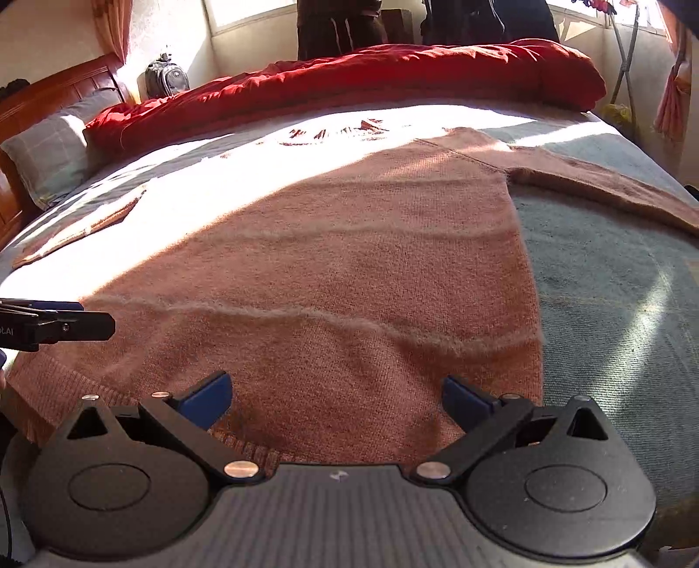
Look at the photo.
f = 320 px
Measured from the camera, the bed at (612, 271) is 19 cm away.
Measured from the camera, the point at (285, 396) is 16 cm away.
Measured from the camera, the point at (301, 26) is 96 cm away.
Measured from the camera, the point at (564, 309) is 17 cm away.
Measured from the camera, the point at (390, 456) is 13 cm away.
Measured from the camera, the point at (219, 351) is 18 cm away.
